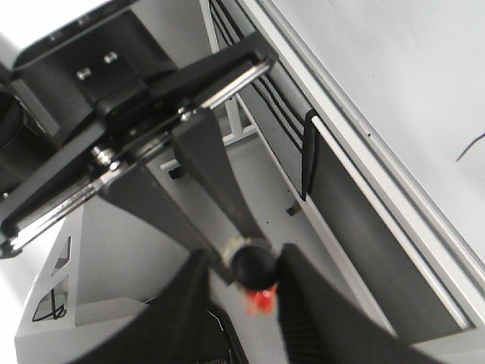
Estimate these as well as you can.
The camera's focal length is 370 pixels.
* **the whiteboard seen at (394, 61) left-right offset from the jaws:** 11.4 centimetres to the right
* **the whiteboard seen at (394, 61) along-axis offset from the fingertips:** 19.3 centimetres
